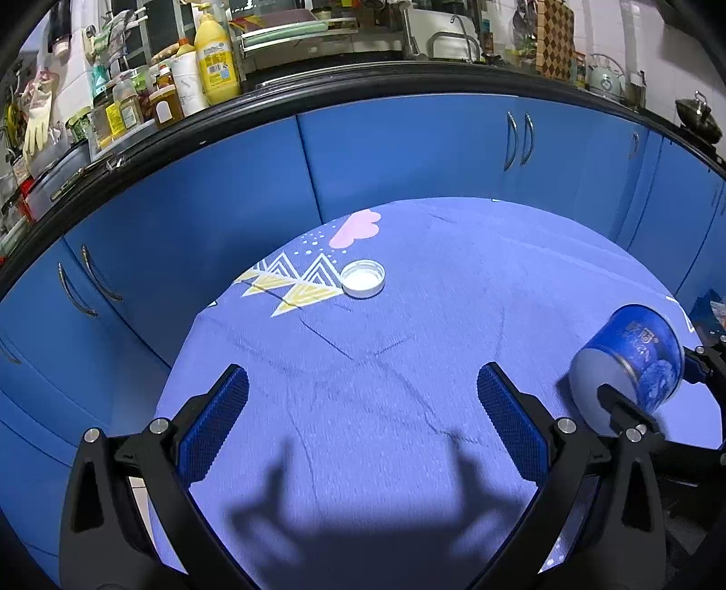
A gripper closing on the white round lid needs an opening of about 4.0 centimeters.
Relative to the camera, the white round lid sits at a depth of 25.3 centimeters.
